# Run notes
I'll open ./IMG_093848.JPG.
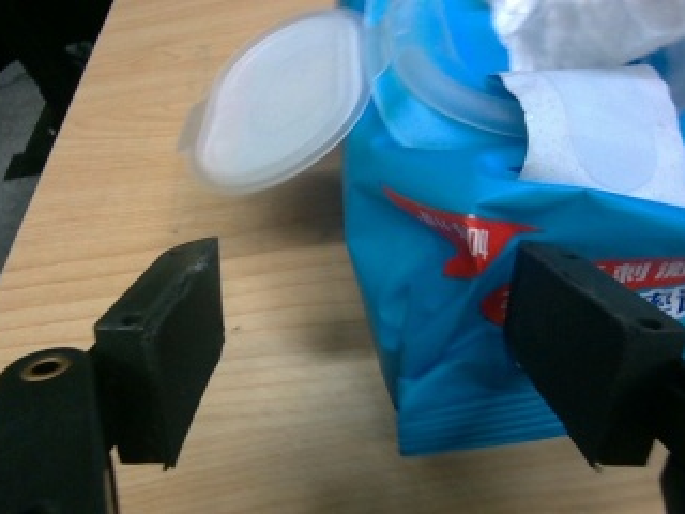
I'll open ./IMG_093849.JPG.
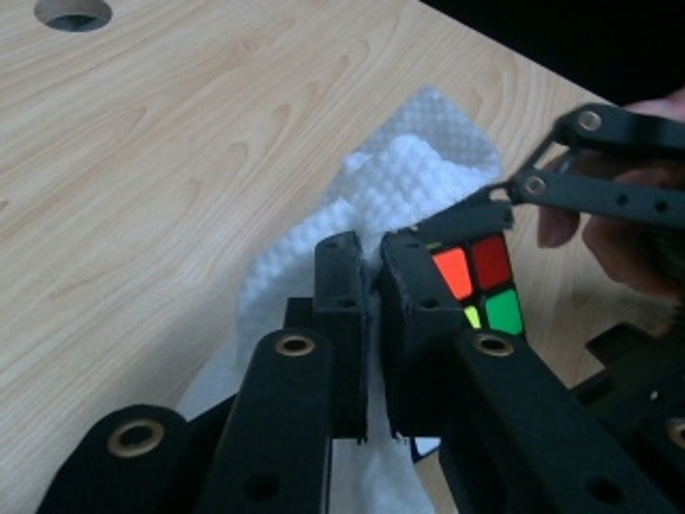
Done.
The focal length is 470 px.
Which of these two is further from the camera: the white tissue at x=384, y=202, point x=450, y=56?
Point x=450, y=56
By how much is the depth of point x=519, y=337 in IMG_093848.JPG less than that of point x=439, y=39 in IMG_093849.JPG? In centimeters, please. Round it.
32 centimeters
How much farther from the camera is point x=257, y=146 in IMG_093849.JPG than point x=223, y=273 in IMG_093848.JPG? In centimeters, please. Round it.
10 centimeters
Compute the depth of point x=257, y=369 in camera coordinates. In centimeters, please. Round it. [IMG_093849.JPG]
About 7 centimeters
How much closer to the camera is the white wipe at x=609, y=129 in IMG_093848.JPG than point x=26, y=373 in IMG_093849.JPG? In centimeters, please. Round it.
6 centimeters
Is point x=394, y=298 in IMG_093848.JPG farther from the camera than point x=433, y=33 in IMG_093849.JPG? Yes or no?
No
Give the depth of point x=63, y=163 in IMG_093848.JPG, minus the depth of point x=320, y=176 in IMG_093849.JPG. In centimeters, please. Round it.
-5 centimeters
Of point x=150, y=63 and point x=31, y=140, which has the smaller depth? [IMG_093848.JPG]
Point x=150, y=63
